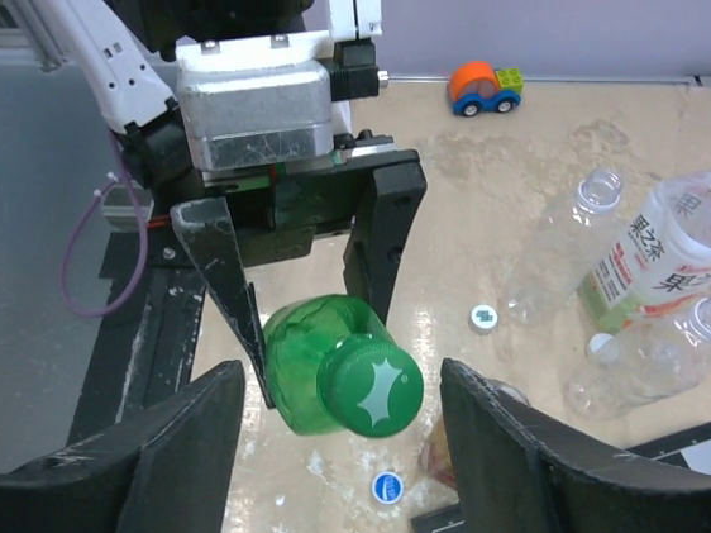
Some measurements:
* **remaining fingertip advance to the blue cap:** 0.090 m
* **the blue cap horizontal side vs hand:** Right
